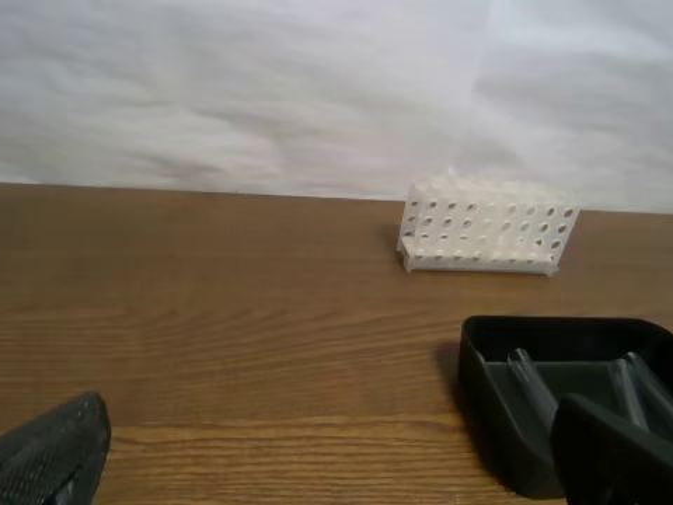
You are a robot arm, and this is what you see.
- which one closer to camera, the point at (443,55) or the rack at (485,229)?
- the rack at (485,229)
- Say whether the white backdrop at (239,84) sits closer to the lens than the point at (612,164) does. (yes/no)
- yes
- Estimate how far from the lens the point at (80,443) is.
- 8.6 cm
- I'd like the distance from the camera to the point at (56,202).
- 54.4 cm
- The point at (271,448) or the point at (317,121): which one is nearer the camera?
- the point at (271,448)
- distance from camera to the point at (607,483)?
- 7.7 cm
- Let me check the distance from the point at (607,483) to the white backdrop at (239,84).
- 56.6 cm
